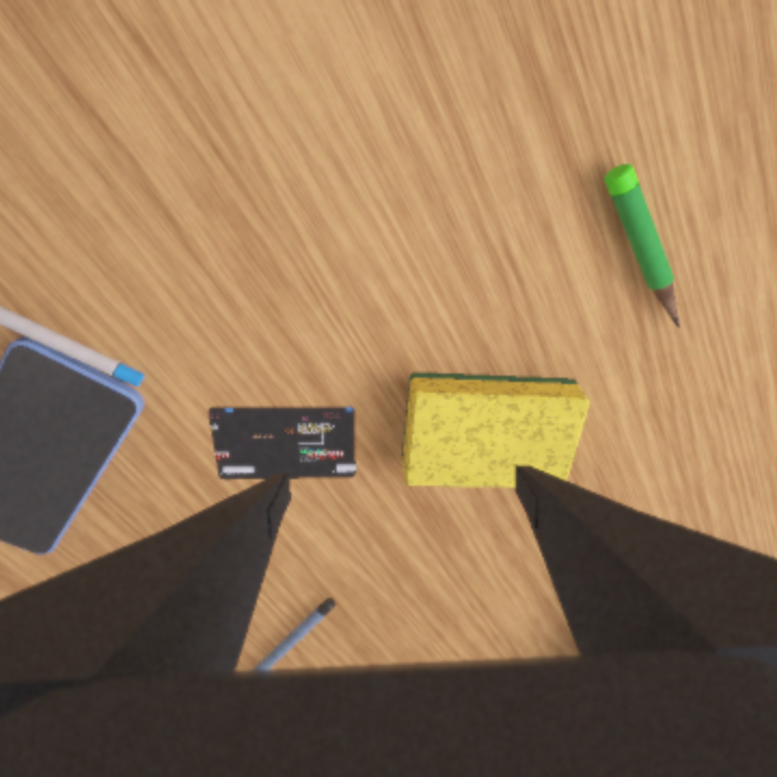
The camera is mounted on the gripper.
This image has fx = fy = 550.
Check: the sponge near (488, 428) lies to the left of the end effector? no
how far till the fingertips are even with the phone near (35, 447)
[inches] 6.6 inches
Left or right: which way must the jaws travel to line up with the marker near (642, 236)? right
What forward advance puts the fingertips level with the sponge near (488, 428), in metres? 0.160 metres
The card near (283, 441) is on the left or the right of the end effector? left
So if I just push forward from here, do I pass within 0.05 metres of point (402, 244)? no
